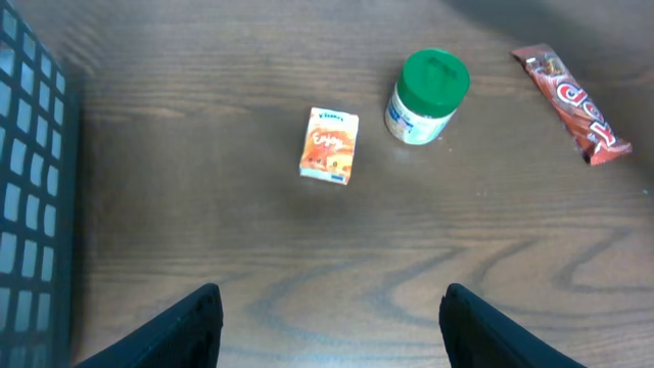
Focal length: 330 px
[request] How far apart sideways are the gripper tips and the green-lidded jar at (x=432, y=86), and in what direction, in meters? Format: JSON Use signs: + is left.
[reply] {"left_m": -0.097}
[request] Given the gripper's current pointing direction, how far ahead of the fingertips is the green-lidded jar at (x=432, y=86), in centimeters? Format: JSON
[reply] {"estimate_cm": 24.9}
